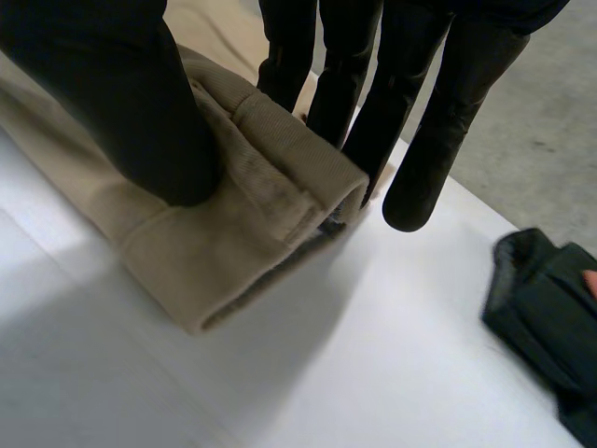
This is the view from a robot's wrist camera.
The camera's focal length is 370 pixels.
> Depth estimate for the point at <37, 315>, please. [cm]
It's 10.3 centimetres away.
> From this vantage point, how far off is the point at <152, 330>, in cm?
11.8 centimetres.
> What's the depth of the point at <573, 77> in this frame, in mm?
It's 473 millimetres away.
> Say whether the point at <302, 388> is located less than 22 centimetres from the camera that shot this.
Yes.
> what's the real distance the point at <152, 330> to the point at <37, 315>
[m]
They're about 0.032 metres apart.
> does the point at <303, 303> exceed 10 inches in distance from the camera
No.
